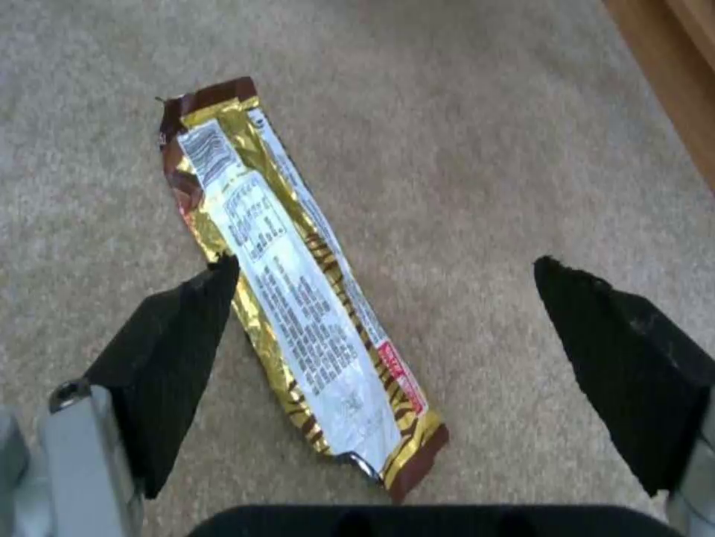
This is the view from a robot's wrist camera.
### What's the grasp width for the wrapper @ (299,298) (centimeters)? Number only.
6.5

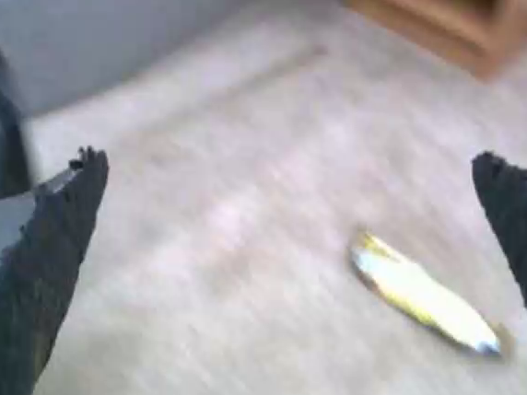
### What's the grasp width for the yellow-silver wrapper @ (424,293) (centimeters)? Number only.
5.4

